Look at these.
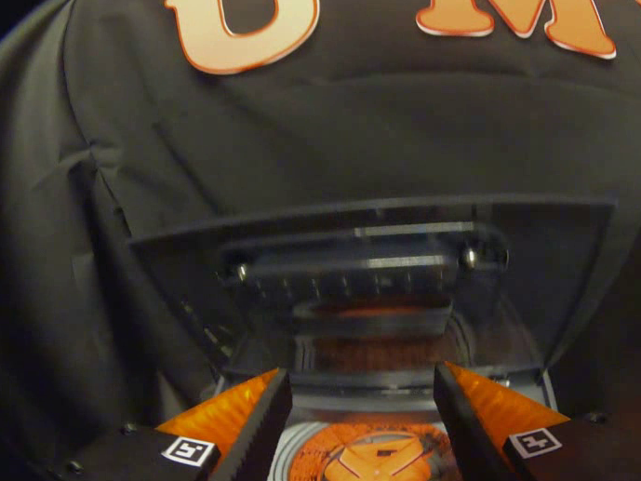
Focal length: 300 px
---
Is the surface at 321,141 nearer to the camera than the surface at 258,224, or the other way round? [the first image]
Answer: the surface at 258,224
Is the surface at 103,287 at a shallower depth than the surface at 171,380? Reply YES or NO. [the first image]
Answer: YES
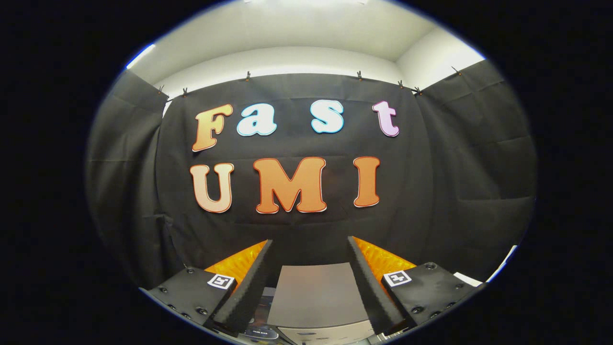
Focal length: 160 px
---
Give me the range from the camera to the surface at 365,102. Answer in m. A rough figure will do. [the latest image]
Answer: 0.83 metres
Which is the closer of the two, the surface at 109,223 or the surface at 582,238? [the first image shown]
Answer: the surface at 582,238
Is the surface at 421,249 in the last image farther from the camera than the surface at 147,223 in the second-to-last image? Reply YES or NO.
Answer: YES
